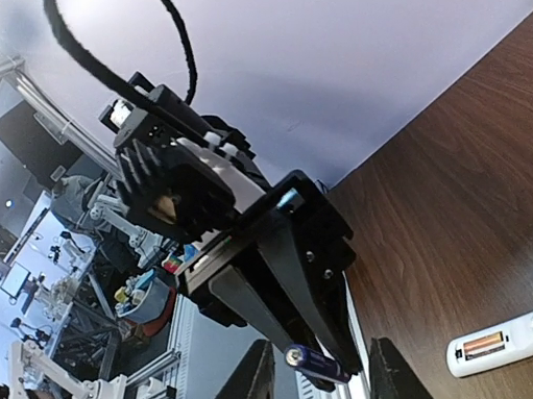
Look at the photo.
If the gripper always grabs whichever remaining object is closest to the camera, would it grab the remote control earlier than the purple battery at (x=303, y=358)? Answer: no
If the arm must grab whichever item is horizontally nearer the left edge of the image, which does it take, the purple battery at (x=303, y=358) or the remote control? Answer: the purple battery
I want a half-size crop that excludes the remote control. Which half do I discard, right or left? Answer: right
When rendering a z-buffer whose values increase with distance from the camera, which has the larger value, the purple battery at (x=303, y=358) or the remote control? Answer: the remote control
